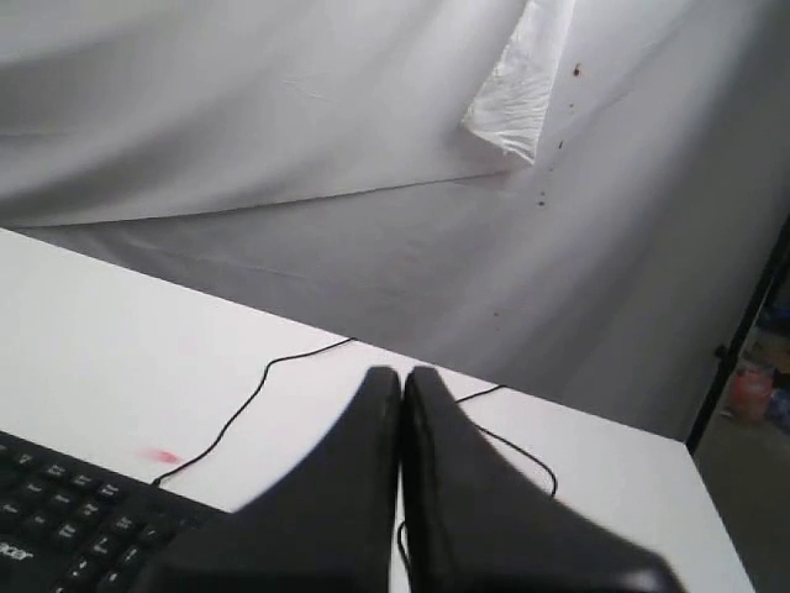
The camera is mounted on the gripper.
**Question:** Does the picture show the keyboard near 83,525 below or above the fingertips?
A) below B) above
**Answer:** A)

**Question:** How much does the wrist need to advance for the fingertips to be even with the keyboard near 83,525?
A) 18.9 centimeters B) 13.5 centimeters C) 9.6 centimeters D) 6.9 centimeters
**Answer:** A)

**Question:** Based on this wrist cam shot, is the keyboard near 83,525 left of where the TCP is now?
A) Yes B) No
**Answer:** A)

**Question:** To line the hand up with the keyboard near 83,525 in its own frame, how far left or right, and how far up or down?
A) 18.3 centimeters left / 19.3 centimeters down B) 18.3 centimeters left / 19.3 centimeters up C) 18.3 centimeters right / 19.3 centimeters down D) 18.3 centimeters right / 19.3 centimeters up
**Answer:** A)

